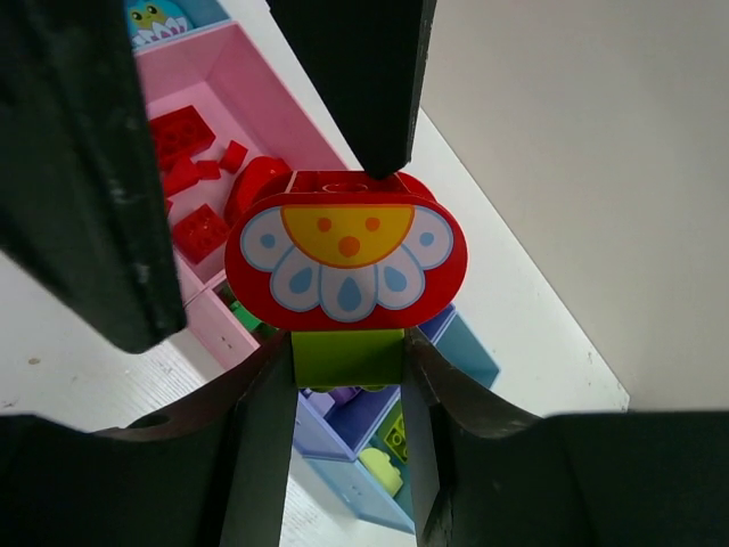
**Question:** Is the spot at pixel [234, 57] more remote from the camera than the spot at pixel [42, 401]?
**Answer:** Yes

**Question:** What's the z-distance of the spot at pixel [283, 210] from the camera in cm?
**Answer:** Estimated at 11.1 centimetres.

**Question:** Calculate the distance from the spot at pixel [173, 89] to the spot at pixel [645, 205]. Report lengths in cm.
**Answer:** The distance is about 49.7 centimetres.

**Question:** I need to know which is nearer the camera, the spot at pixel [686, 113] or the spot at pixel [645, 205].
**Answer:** Should be the spot at pixel [686, 113].

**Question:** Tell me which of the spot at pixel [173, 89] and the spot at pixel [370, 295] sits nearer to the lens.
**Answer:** Looks like the spot at pixel [370, 295].

